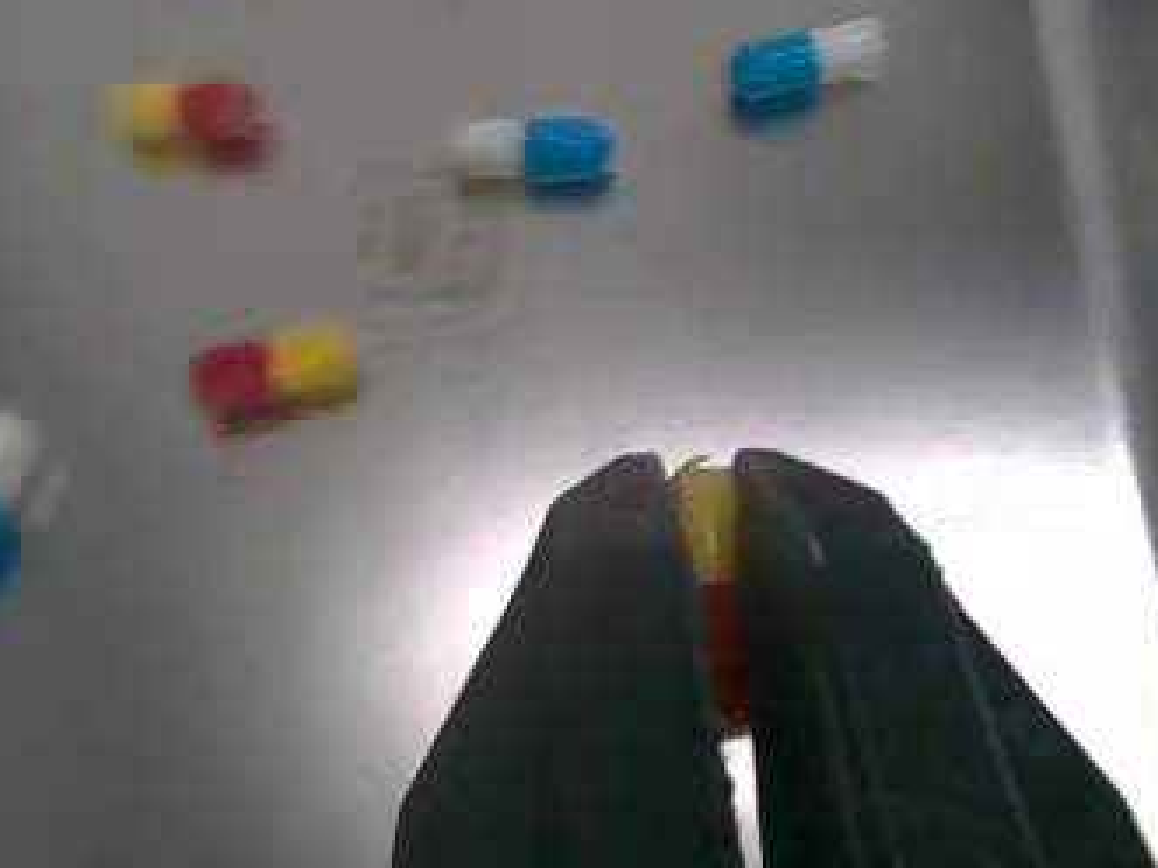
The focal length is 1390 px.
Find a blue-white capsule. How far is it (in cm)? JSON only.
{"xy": [554, 152], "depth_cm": 17.3}
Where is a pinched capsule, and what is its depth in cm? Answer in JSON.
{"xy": [288, 372], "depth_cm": 16.1}
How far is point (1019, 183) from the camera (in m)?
0.17
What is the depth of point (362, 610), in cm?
15.1
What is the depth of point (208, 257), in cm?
17.4
